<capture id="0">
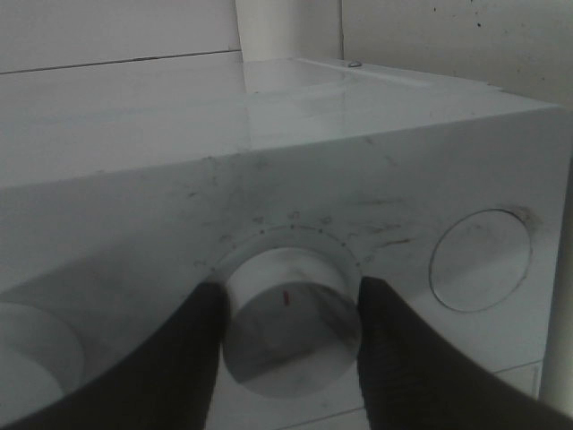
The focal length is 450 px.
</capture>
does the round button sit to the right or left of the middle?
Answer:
right
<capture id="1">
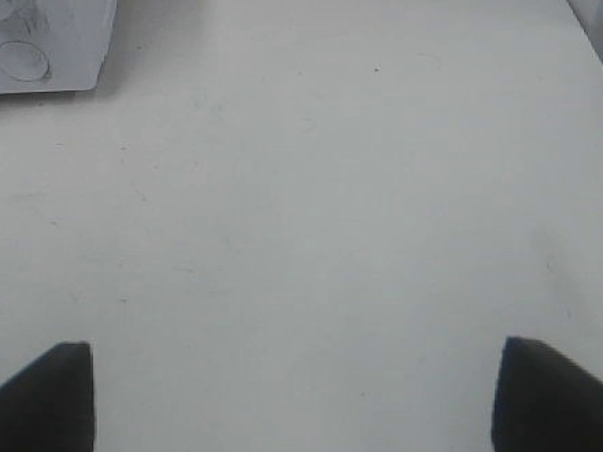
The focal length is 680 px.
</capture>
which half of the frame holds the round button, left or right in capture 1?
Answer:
left
